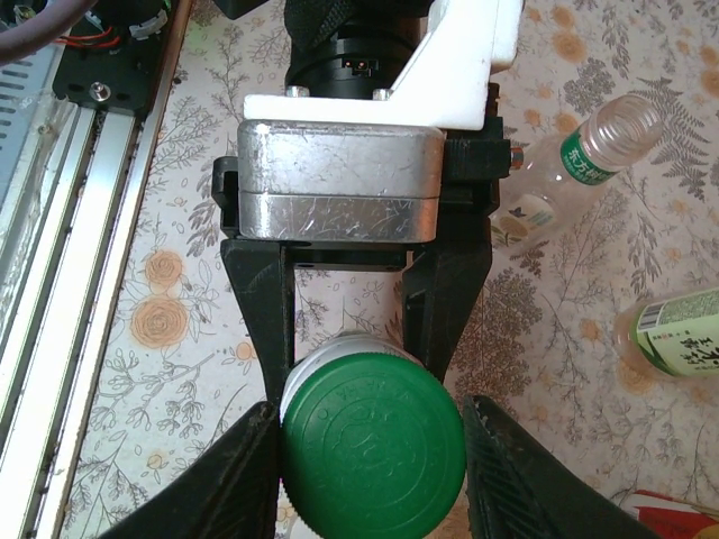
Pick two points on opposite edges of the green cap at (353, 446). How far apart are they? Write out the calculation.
Real span ≈ 3.7 cm
Edge pixels: (282, 446), (463, 446)
Span in pixels = 463 - 282 = 181 px
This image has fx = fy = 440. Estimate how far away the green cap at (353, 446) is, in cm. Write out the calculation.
Depth = focal length · real span / span in pixels = 440 · 3.7 / 181 = 9.0 cm
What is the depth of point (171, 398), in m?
0.308
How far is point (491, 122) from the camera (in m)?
0.096
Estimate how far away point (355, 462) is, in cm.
8.6
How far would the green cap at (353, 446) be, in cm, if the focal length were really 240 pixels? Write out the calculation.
Depth = focal length · real span / span in pixels = 240 · 3.7 / 181 = 4.9 cm
